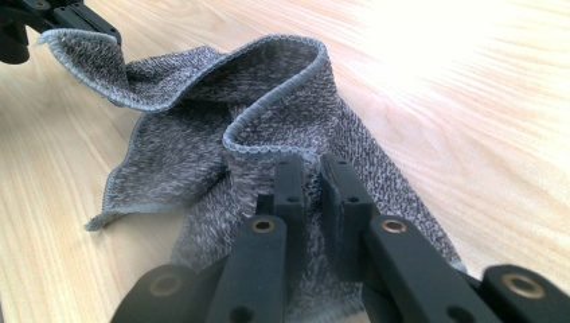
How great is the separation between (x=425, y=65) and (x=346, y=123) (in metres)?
0.090

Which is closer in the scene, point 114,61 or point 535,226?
point 535,226

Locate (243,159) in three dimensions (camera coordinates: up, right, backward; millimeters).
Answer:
(1, -14, -102)

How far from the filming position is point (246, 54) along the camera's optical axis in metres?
0.151

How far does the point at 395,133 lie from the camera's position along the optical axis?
0.601ft

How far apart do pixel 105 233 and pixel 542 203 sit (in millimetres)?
244

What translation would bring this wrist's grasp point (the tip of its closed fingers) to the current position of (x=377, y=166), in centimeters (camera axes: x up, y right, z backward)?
(0.4, 4.0, -4.2)

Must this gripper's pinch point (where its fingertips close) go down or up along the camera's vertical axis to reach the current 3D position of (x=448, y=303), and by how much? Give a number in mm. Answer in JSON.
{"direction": "down", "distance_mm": 16}

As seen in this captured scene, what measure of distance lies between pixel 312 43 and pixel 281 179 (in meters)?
0.080

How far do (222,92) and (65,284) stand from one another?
0.144m

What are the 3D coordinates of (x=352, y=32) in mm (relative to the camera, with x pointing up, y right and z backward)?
(111, 59, -252)

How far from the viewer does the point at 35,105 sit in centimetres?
28.6

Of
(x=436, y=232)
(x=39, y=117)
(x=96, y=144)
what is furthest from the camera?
(x=39, y=117)

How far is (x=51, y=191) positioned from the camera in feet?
0.698

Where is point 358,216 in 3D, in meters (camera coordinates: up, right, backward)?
(-0.014, 0.018, -0.073)

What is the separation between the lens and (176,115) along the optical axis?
0.183 meters

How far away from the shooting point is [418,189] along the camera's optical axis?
6.29 inches

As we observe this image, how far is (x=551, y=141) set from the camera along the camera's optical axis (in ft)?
0.526

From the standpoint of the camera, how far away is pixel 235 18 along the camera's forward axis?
12.09 inches

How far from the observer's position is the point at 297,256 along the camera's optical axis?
0.248 feet

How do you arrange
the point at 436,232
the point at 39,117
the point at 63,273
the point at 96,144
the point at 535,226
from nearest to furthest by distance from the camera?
the point at 436,232, the point at 535,226, the point at 63,273, the point at 96,144, the point at 39,117

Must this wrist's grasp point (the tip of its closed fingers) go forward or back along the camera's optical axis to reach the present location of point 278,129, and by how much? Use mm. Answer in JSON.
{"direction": "forward", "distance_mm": 21}

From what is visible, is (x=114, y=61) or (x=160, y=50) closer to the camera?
(x=114, y=61)

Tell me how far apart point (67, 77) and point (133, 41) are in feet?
0.255

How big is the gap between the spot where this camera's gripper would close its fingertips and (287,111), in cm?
3.7

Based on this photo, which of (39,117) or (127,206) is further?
(39,117)

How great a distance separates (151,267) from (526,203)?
0.655 ft
